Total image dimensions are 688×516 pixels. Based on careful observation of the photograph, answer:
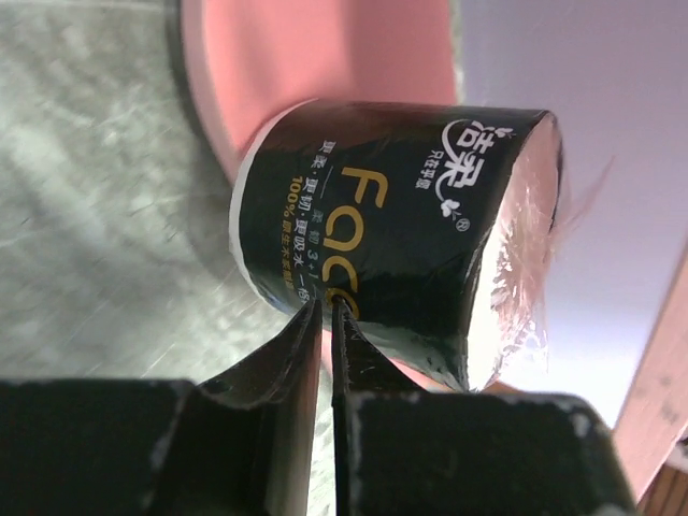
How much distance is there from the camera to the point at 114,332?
0.609 ft

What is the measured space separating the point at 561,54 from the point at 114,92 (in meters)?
0.32

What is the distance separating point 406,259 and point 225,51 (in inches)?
4.19

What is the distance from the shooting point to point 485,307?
127 millimetres

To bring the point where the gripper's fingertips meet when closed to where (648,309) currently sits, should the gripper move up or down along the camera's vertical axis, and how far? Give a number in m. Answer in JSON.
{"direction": "down", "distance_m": 0.029}

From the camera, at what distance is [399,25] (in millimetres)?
226

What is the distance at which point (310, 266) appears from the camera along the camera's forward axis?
0.15 m

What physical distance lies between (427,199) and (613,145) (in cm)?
29.7

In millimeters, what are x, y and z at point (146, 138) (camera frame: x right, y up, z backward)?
(-81, 51, -173)

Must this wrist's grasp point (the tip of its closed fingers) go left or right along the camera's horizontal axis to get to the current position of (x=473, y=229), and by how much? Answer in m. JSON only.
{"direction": "right", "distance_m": 0.042}

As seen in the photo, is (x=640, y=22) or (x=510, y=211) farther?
(x=640, y=22)

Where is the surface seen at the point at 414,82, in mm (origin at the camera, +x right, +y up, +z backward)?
(43, 107, -252)

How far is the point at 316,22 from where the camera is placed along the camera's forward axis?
18.3cm

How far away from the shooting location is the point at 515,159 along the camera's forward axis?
0.384 feet

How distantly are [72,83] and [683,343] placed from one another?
0.665ft

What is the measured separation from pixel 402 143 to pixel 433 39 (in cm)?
15.6

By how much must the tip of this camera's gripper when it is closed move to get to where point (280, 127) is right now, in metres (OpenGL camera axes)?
(-0.020, 0.072, -0.023)

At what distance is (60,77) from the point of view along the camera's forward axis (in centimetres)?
14.5

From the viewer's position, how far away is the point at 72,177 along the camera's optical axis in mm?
156

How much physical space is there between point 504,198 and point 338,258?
0.185 ft

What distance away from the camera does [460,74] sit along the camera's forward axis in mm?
358

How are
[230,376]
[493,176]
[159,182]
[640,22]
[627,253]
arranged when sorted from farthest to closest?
1. [627,253]
2. [640,22]
3. [159,182]
4. [493,176]
5. [230,376]

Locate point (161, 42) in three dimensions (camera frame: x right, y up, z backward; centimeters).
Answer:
(-7.2, 8.7, -16.6)

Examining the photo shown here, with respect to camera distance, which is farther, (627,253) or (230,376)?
(627,253)

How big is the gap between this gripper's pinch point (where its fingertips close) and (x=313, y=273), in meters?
0.01

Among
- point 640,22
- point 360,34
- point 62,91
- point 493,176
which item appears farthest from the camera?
point 640,22

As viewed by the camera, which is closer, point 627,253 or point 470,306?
point 470,306
